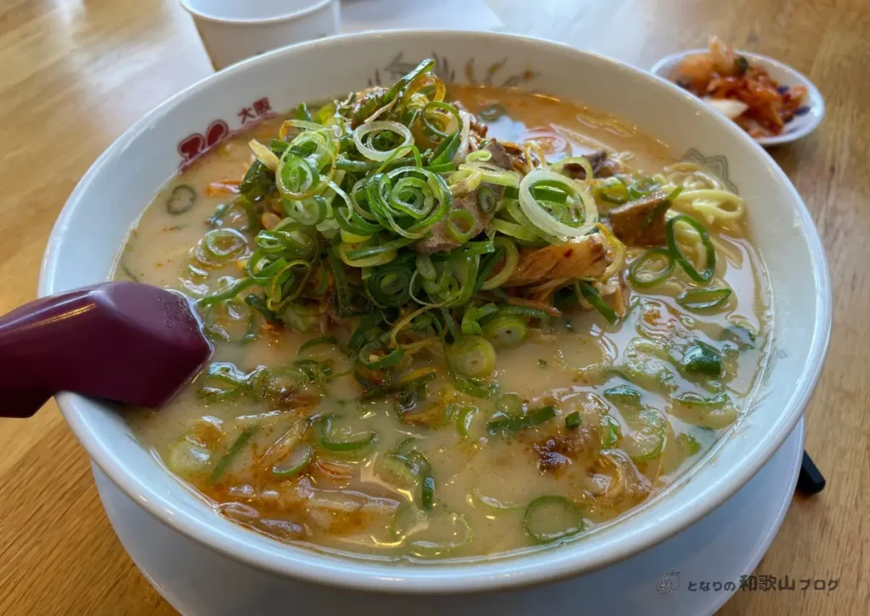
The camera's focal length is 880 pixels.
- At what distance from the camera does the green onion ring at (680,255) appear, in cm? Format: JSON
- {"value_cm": 27.0}
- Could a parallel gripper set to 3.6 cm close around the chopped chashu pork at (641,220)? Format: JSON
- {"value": true}
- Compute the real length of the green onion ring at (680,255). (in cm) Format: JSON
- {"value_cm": 2.3}
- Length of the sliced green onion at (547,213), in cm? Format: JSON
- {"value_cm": 2.4}
